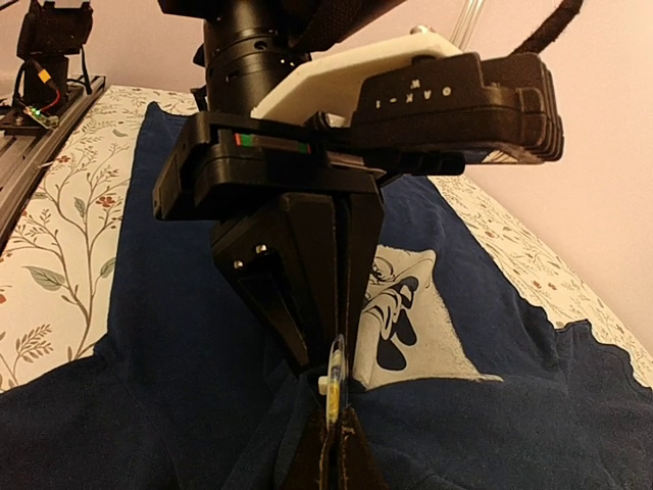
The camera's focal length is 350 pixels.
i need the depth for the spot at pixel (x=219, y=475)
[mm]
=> It's roughly 113 millimetres from the lens.
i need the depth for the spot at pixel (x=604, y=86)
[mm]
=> It's roughly 429 millimetres from the lens.
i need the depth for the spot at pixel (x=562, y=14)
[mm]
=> It's roughly 75 millimetres from the lens.
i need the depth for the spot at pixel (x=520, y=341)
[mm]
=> It's roughly 259 millimetres from the lens.
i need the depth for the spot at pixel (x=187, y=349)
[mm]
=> It's roughly 160 millimetres from the lens.
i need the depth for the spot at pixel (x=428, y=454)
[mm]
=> It's roughly 151 millimetres from the lens.
